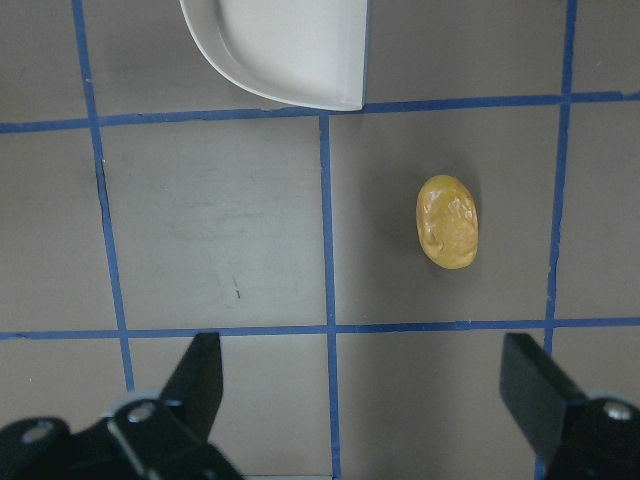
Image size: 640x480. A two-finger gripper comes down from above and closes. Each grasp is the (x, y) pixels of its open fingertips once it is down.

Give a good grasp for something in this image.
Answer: [[404, 223], [481, 217]]

